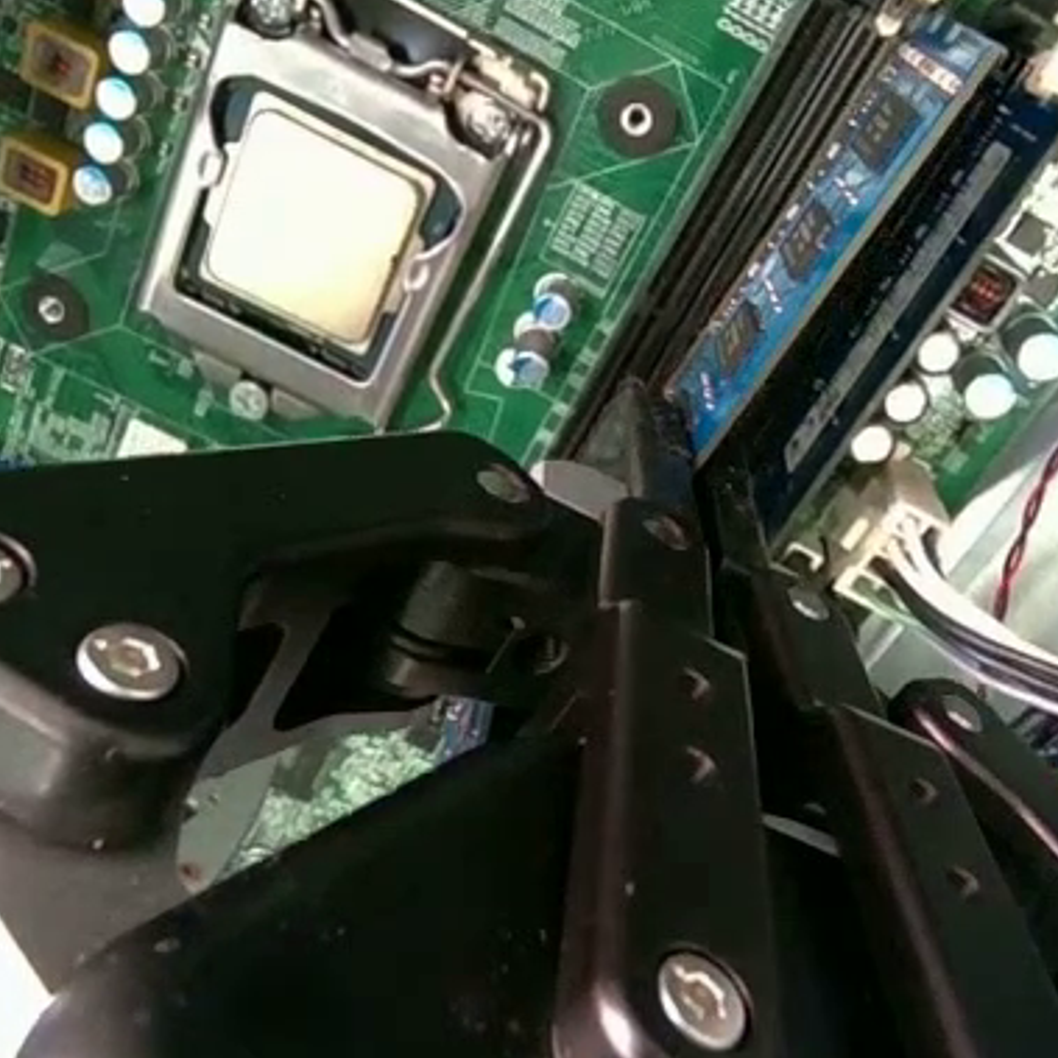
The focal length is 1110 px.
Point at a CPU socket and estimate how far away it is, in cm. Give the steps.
Location: (341, 213)
Edge pixels: (223, 376), (416, 4)
Size in pixels = sqrt((416 - 223)**2 + (376 - 4)**2) = 419 px
True size ~ 6.9 cm
Depth = focal length * true size / size in pixels = 1110 * 6.9 / 419 = 18.3 cm
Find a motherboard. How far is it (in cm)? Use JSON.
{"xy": [101, 171], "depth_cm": 17.2}
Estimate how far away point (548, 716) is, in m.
0.10
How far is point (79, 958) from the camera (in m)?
0.07
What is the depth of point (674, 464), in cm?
14.9
